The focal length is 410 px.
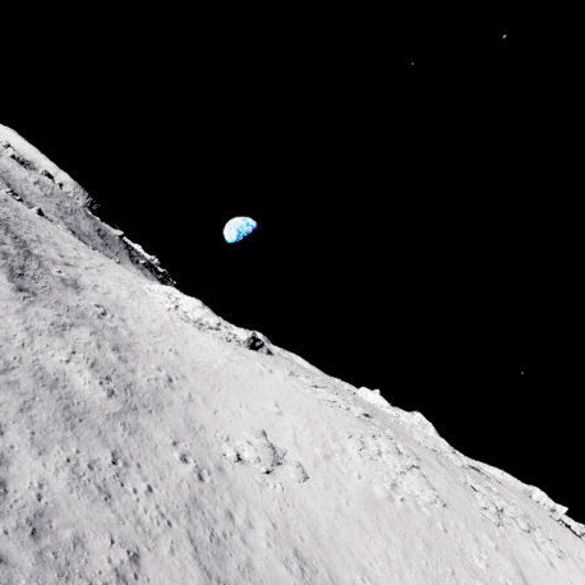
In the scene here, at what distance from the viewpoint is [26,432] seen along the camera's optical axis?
41.1 feet

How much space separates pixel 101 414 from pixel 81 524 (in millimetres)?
6836

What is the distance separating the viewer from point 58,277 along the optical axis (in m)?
29.0

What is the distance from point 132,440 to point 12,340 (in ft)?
22.0

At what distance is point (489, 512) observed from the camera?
29.4 meters

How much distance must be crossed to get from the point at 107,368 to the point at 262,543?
463 inches

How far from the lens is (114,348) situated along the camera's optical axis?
78.9ft

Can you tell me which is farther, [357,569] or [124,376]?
[124,376]

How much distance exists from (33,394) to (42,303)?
9.88 meters

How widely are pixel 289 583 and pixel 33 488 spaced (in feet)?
28.9

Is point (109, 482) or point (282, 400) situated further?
point (282, 400)

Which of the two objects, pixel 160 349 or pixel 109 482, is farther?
pixel 160 349

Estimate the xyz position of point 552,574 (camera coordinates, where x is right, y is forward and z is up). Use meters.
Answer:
(18.15, 26.94, -19.76)

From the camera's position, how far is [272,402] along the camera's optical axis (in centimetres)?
3009

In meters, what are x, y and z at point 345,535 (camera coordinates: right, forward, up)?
(2.60, 19.10, -11.89)

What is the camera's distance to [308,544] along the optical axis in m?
16.8

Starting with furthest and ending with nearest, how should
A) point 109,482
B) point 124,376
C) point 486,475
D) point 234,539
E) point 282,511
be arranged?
point 486,475, point 124,376, point 282,511, point 234,539, point 109,482

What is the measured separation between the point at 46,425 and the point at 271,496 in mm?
10336

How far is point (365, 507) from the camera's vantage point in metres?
22.5

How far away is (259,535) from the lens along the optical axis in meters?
15.4

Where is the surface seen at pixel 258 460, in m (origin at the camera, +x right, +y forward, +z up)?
(-1.70, 20.52, -8.72)

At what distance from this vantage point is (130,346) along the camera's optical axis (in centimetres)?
2582

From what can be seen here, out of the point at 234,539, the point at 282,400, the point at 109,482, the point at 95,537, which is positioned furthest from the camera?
the point at 282,400
